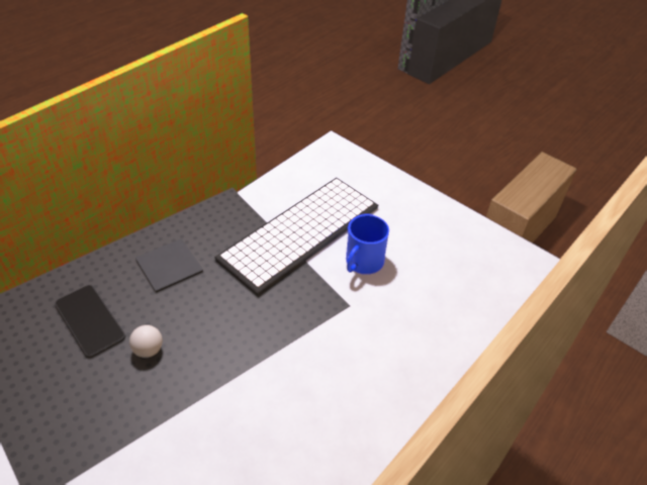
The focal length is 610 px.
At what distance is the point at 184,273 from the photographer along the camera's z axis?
46.92 inches

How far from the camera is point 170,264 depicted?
1.206m

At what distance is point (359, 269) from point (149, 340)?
42.5 cm

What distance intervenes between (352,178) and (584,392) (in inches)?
49.08

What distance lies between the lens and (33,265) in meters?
1.423

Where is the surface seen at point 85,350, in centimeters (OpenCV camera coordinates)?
(-41.7, 18.9, 106.3)

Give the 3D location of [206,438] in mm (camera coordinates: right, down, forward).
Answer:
(-187, 313, 970)

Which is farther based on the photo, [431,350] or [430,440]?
[431,350]

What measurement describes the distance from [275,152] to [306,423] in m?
2.062

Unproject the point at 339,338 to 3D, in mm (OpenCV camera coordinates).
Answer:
(29, 177, 1109)

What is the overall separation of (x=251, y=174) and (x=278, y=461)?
3.644ft

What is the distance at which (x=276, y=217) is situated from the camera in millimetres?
1299

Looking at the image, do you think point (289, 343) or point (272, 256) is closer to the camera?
point (289, 343)

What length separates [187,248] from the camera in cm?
123.8

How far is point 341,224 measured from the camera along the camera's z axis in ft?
4.223

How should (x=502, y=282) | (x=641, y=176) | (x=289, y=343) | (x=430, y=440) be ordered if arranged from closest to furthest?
(x=430, y=440), (x=641, y=176), (x=289, y=343), (x=502, y=282)

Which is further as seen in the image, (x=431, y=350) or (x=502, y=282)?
(x=502, y=282)

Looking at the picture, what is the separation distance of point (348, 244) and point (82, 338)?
20.47 inches

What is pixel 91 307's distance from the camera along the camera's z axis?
3.693ft

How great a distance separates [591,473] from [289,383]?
1311 millimetres

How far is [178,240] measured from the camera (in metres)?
1.250

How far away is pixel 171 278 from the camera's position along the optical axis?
1.182m

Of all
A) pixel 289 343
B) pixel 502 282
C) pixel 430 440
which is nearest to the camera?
pixel 430 440
